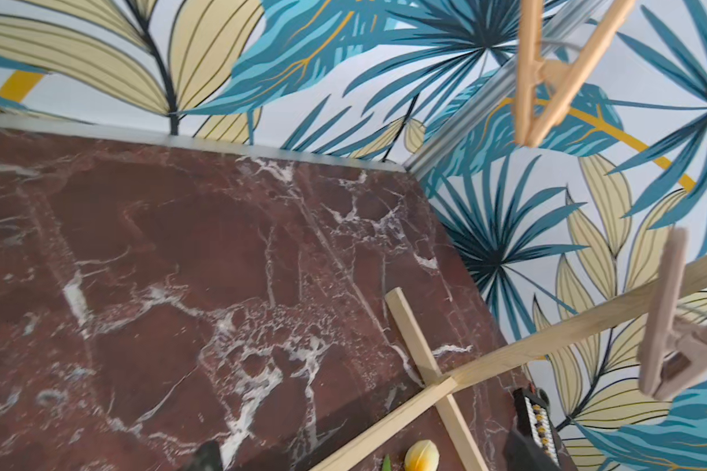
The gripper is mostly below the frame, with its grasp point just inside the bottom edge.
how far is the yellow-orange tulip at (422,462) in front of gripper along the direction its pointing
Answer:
Roughly 21 cm ahead of the tips.
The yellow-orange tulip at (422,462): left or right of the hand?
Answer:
Confirmed: right.
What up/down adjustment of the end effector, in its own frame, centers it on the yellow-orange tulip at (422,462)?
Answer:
It's 31 cm down.
